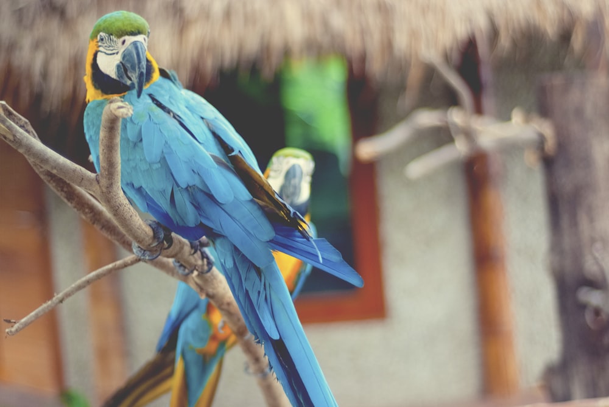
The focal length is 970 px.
[request] Quick one: is the wooden post located at (488, 240) under 0.2 ft wide? Yes or no?
[reply] No
[request] Need the farther of the brown tree branch located at (70, 293) and the branch fork located at (461, 131) from the camera.
[reply] branch fork
[request] how far away is the wooden post located at (488, 240) from the camera in this shot
Report lengths in feet. Number only.
[reply] 10.5
[request] Give an estimate of the overall length of the branch fork located at (461, 131). Report lengths in feet. Number only.
[reply] 1.8
